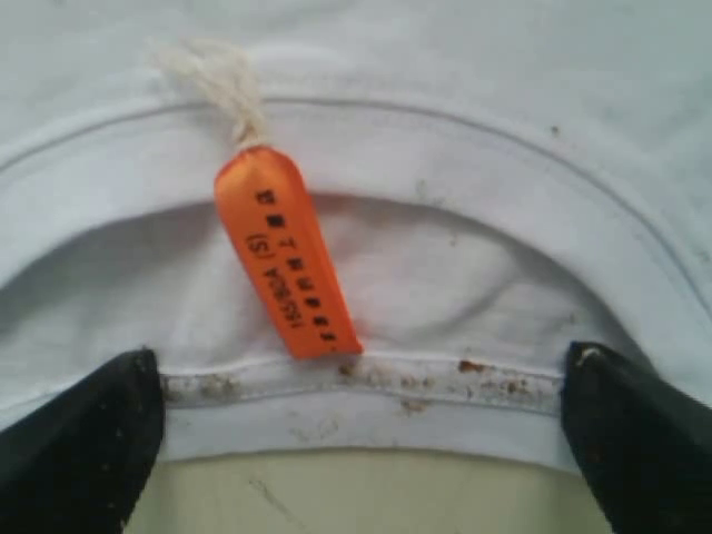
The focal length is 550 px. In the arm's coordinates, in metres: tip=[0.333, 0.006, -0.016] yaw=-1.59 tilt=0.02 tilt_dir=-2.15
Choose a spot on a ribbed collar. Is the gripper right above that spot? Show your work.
Ribbed collar: at (367, 403)
Going straight down, the gripper lands at: (361, 378)
Offset right in the picture ≈ 0.001 m
Offset up in the picture ≈ -0.007 m
Picture right, in the arm's axes = (cos(yaw), sin(yaw)) = (cos(-1.59), sin(-1.59)) = (-0.019, -1.000)
Picture up, in the arm's axes = (-sin(yaw), cos(yaw)) = (1.000, -0.019)
Move = offset right × picture right + offset up × picture up = 0.001 × (-0.019, -1.000) + (-0.007) × (1.000, -0.019) = (-0.007, -0.001) m
New position = tip + move = (0.333, 0.006) + (-0.007, -0.001) = (0.326, 0.005) m
Distance to move = √((-0.007)² + (-0.001)²) = 0.007 m
Lined up (within 0.02 m)? 0.007 < 0.02, so yes
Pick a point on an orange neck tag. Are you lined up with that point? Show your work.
Orange neck tag: at (284, 256)
Going straight down, the gripper lands at: (361, 378)
Offset right in the picture ≈ -0.015 m
Offset up in the picture ≈ 0.036 m
Picture right, in the arm's axes = (cos(yaw), sin(yaw)) = (cos(-1.59), sin(-1.59)) = (-0.019, -1.000)
Picture up, in the arm's axes = (-sin(yaw), cos(yaw)) = (1.000, -0.019)
Move = offset right × picture right + offset up × picture up = -0.015 × (-0.019, -1.000) + 0.036 × (1.000, -0.019) = (0.036, 0.014) m
New position = tip + move = (0.333, 0.006) + (0.036, 0.014) = (0.369, 0.020) m
Distance to move = √(0.036² + 0.014²) = 0.039 m
Lined up (within 0.02 m)? 0.039 ≥ 0.02, so no
